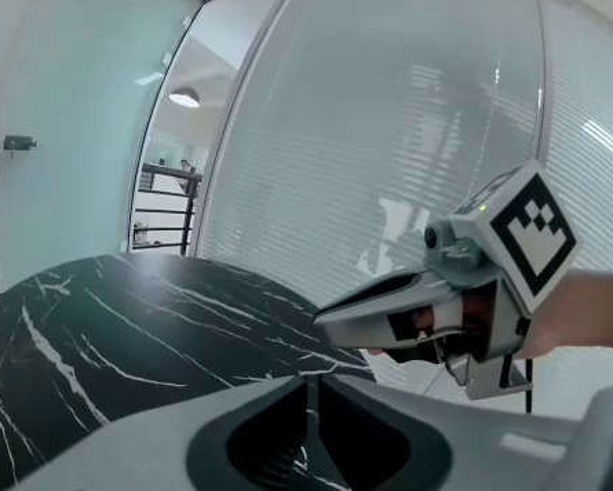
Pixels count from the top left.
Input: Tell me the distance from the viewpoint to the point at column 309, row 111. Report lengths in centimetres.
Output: 68.9 cm
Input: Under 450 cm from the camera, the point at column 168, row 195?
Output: yep
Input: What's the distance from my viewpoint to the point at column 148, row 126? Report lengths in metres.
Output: 1.234 m
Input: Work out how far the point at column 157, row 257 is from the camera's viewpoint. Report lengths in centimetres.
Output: 58.2 cm
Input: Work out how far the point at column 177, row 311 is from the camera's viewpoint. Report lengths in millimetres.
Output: 385 mm
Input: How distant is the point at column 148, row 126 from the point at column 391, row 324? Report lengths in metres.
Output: 1.888 m
